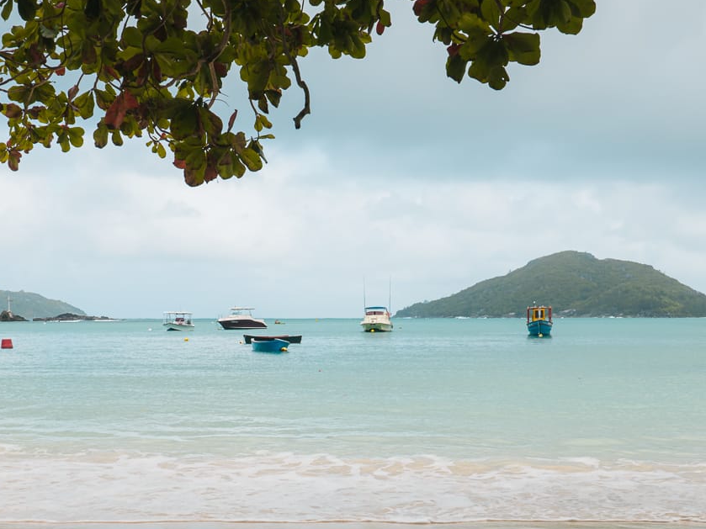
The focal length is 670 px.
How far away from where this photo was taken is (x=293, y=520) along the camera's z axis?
6661mm

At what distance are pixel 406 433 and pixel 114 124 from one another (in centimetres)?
1257

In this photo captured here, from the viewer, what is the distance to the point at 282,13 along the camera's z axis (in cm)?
238

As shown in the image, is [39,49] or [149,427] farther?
[149,427]

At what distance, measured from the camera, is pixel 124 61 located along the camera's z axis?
2.09 meters

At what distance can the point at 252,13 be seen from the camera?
2.28 m

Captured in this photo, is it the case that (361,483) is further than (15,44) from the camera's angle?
Yes

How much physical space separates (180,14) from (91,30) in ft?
1.16

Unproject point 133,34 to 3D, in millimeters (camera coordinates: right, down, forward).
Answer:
(-703, -724, 2129)

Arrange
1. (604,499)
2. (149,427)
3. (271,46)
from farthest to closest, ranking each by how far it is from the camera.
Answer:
(149,427), (604,499), (271,46)

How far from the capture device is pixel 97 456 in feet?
34.7

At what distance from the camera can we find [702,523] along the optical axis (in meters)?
6.96

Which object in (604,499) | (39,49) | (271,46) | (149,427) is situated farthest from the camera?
(149,427)

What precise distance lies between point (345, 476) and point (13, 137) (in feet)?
23.6

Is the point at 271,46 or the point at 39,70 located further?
the point at 39,70

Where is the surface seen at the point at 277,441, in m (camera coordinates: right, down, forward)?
(-1.48, 3.42, 12.54)

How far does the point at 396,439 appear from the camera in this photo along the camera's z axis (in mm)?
13131

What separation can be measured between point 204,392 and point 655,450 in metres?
14.4

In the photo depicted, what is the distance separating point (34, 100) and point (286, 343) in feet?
166

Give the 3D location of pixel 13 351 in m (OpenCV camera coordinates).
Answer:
(-29.04, 7.34, 53.44)

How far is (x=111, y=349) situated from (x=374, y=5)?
60.6 meters

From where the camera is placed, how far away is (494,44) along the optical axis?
1.93 m

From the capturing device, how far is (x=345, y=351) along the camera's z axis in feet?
181
